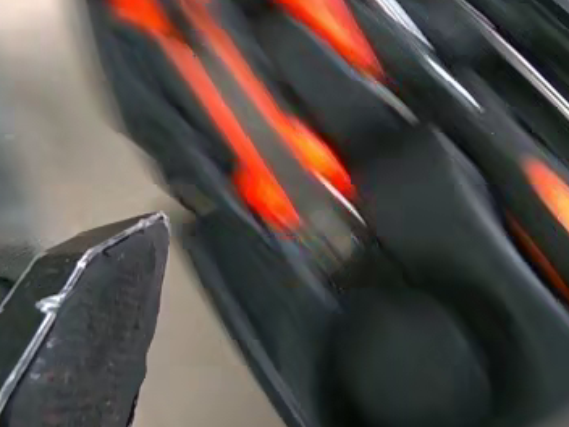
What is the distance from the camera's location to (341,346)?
0.172 metres

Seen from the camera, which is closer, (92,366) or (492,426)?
(92,366)

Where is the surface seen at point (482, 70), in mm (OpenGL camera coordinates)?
(63, 45, -195)

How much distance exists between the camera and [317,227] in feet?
0.621

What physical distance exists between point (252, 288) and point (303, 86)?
0.067 m

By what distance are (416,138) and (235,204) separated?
5.8 centimetres

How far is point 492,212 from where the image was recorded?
0.176 m

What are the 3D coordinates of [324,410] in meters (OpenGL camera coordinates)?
(0.010, -0.050, -0.167)

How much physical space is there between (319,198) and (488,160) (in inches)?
2.03

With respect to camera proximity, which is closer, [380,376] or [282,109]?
[380,376]

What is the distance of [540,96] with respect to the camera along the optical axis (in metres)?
0.188

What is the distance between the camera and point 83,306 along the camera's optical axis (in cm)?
7.3

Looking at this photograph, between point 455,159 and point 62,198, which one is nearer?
point 455,159

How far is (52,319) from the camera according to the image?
6.7 centimetres

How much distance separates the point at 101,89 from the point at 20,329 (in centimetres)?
18.8

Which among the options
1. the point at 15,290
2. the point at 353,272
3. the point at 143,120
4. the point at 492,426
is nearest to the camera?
the point at 15,290

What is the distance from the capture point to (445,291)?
0.173 metres

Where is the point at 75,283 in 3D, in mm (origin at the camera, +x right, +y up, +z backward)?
(-23, -7, -72)

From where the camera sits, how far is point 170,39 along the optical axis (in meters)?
0.228

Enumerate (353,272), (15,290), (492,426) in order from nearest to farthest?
(15,290), (492,426), (353,272)

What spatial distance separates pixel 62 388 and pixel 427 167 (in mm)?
138

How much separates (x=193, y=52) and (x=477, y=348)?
5.37 inches

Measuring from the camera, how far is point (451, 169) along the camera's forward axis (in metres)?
0.183
